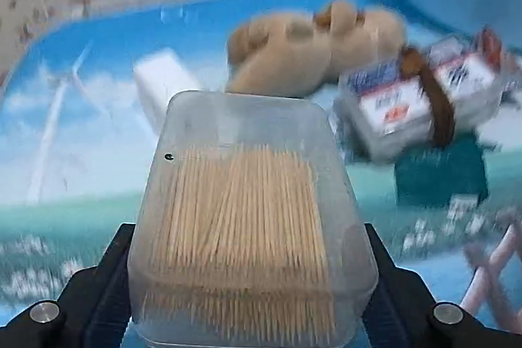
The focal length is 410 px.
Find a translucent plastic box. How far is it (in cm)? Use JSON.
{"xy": [249, 250], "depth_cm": 9.0}
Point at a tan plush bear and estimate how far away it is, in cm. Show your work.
Position in the image: (279, 55)
Edges: (227, 51), (331, 56)
Apparent span = √((331 - 227)² + (56 - 51)²) = 104 px
Actual span ≈ 5.9 cm
Distance = focal length · actual span / apparent span = 410 · 5.9 / 104 = 23.3 cm
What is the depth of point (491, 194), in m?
0.177
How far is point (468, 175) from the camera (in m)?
0.180
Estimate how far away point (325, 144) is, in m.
0.123
